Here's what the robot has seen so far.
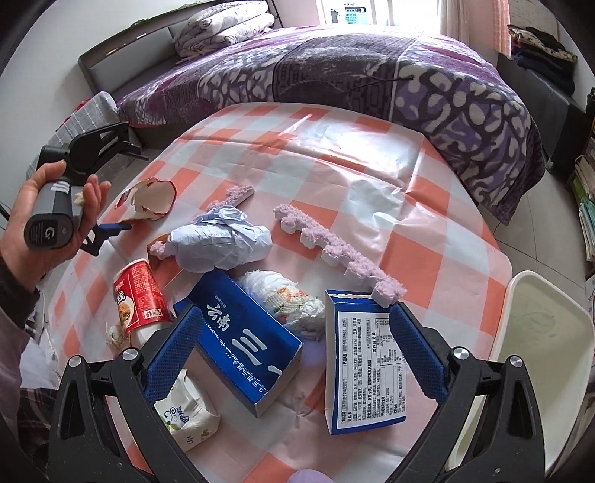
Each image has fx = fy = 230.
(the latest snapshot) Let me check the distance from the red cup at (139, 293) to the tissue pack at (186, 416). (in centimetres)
11.8
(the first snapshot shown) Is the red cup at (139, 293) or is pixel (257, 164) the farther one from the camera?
pixel (257, 164)
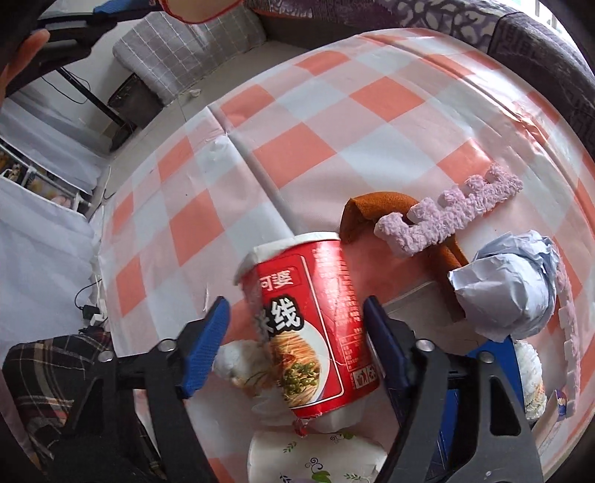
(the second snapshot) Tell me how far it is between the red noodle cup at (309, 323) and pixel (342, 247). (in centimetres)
6.6
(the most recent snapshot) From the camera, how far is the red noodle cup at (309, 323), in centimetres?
9.6
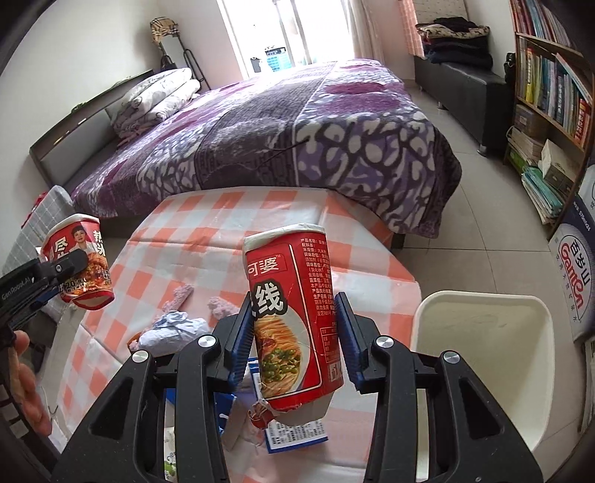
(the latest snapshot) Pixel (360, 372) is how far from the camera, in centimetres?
6.7
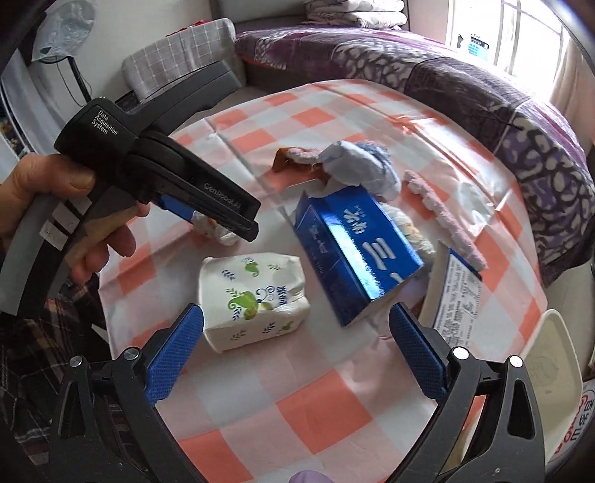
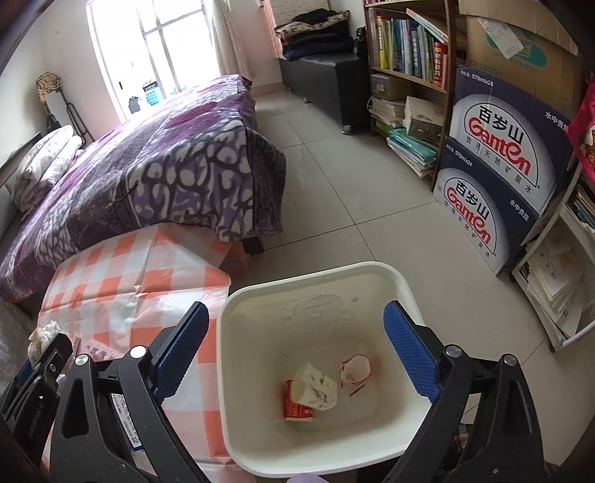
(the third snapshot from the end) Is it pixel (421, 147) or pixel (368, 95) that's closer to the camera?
pixel (421, 147)
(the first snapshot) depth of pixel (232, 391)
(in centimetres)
14.8
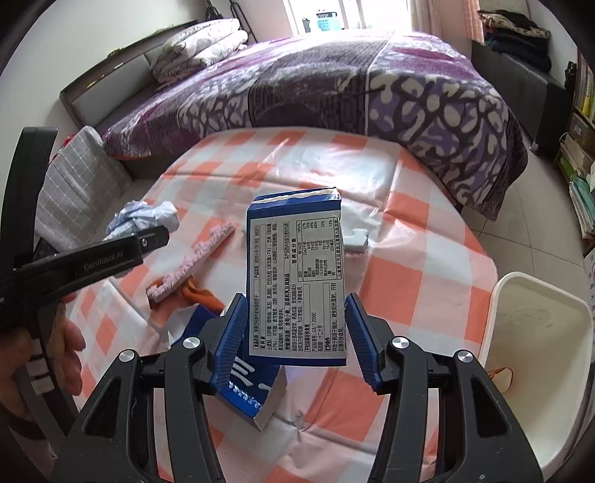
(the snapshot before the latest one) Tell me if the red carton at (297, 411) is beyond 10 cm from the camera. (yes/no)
yes
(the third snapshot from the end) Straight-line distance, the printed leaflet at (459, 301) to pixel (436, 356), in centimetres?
11.2
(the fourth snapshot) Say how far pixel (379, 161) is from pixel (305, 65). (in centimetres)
71.7
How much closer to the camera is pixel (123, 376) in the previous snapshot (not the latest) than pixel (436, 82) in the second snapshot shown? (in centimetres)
11.2
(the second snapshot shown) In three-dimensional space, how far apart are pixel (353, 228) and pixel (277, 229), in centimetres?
5.5
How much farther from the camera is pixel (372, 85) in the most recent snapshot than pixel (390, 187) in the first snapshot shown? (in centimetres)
8.3
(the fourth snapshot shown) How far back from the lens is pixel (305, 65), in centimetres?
64.4
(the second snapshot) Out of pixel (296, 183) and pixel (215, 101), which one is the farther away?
pixel (215, 101)
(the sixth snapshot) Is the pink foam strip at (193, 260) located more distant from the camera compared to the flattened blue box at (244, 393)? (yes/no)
yes
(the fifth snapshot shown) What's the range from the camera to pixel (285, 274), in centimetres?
58.1
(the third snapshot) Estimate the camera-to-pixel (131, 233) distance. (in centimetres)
92.4
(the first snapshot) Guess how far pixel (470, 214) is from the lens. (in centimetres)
22.3
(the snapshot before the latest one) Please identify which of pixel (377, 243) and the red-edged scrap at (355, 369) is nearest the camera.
red-edged scrap at (355, 369)
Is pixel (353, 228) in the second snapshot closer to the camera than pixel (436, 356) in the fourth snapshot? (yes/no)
no
